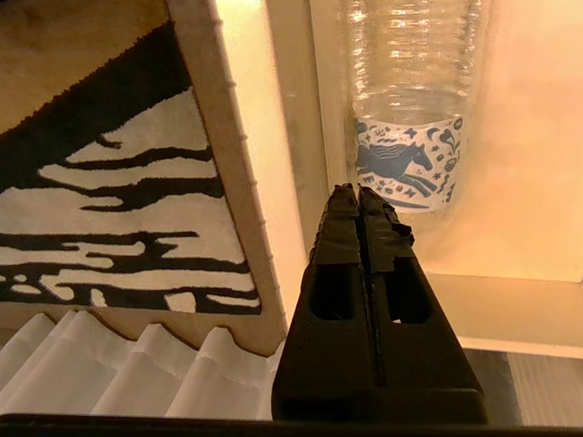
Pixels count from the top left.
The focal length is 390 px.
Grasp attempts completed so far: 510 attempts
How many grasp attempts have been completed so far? 510 attempts
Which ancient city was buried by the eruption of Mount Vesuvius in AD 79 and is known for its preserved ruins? Pompeii
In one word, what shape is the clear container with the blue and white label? Cylindrical
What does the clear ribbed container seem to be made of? Clear plastic
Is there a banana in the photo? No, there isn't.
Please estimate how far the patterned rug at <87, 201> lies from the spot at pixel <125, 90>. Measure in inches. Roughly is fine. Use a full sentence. The patterned rug at <87, 201> and the spot at pixel <125, 90> are 11 inches apart.
